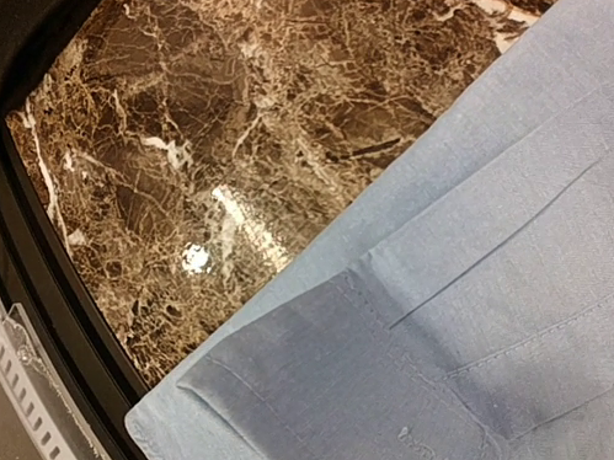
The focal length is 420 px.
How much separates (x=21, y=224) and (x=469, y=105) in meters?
0.242

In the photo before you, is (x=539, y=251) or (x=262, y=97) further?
(x=262, y=97)

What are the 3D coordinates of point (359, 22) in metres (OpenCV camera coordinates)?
(0.020, -0.077, 0.143)

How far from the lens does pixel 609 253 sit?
0.344ft

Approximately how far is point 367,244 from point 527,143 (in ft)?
0.196

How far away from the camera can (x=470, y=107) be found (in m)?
0.121

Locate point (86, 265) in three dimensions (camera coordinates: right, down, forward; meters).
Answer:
(-0.110, 0.017, 0.190)

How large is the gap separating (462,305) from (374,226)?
0.120ft

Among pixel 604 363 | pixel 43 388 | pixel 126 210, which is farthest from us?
pixel 43 388

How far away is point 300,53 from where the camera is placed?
15.1 centimetres

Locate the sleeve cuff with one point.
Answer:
(346, 405)

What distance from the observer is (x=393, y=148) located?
0.455ft

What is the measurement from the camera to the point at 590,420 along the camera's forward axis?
106 mm

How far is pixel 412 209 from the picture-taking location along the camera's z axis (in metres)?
0.127

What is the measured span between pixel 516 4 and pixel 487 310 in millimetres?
106

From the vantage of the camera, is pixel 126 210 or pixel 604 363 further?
pixel 126 210

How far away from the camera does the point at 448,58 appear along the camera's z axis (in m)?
0.132

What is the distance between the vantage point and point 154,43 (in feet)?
0.580
